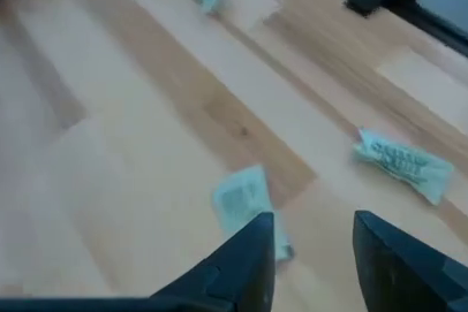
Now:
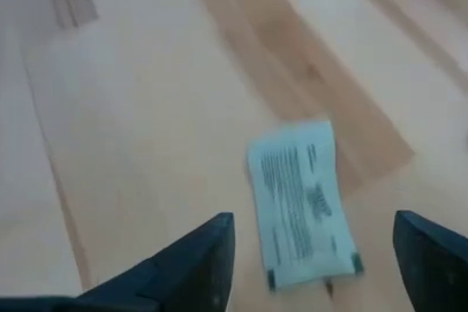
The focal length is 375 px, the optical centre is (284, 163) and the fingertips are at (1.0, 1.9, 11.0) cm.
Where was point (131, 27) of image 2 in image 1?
[115, 119]
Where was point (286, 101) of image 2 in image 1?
[231, 155]
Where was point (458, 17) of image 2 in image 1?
[336, 79]
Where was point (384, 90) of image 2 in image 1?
[293, 137]
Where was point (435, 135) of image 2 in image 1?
[327, 162]
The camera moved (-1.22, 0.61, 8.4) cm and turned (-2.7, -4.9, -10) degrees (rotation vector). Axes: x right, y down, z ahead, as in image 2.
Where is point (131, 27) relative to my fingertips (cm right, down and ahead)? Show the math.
Same point in image 1: (115, 119)
Lens distortion: small
Without the rotation = (115, 119) rotated by (2.7, 4.9, 10) degrees = (162, 77)
Parallax in y = 77 − 27 = 50 px
Pixels from centre = 77 − 163 = -86 px
Depth = (focal length × move down − pixels from centre × move ahead) / parallax = (375 × 0.61 − (-86) × 8.4) / 50 = (228.75 − (-722.4)) / 50 = 951.15 / 50 = 19.0 cm
Right of the camera = (x − centre x) × depth / focal length = (131 − 284) × 19.0 / 375 = -7.8 cm
Down from the camera = (y − centre y) × depth / focal length = (27 − 163) × 19.0 / 375 = -6.9 cm
From the fingertips = (right, down, depth) − fingertips = (-7.8, -6.9, 19.0) − (1.0, 1.9, 11.0) = (-8.8, -8.8, 8.0) cm
Between the fingers? no
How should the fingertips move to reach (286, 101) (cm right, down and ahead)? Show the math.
Same point in image 1: (231, 155)
Lens distortion: small
Without the rotation = (231, 155) rotated by (2.7, 4.9, 10) degrees = (267, 131)
Parallax in y = 131 − 101 = 30 px
Pixels from centre = 131 − 163 = -32 px
Depth = (focal length × move down − pixels from centre × move ahead) / parallax = (375 × 0.61 − (-32) × 8.4) / 30 = (228.75 − (-268.8)) / 30 = 497.55 / 30 = 16.6 cm
Right of the camera = (x − centre x) × depth / focal length = (286 − 284) × 16.6 / 375 = 0.1 cm
Down from the camera = (y − centre y) × depth / focal length = (101 − 163) × 16.6 / 375 = -2.7 cm
From the fingertips = (right, down, depth) − fingertips = (0.1, -2.7, 16.6) − (1.0, 1.9, 11.0) = (-0.9, -4.6, 5.6) cm
Between the fingers? no
